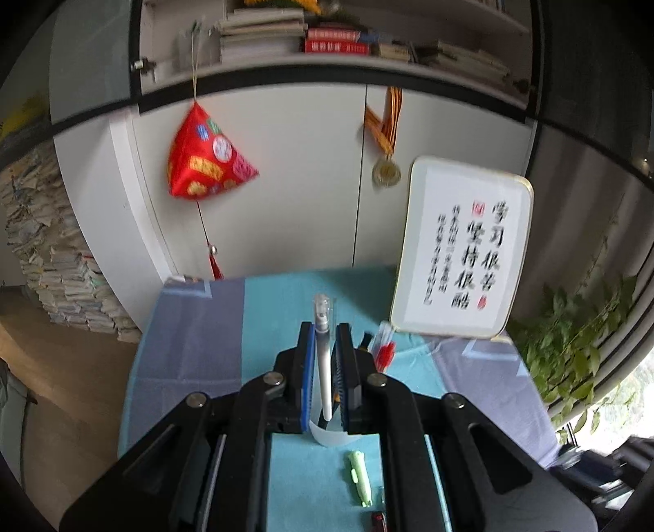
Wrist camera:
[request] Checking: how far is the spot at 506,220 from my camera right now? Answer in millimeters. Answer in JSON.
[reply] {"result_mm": 276}
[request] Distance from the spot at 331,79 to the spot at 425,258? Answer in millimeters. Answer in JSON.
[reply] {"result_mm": 396}
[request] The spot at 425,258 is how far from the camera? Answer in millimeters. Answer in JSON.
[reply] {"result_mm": 309}
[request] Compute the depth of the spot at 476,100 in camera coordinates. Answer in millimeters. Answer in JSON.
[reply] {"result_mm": 439}
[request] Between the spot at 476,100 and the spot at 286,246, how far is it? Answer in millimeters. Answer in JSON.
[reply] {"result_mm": 631}
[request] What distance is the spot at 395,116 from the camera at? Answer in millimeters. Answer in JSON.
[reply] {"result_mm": 449}
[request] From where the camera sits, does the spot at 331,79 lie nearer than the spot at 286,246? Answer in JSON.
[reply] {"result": true}
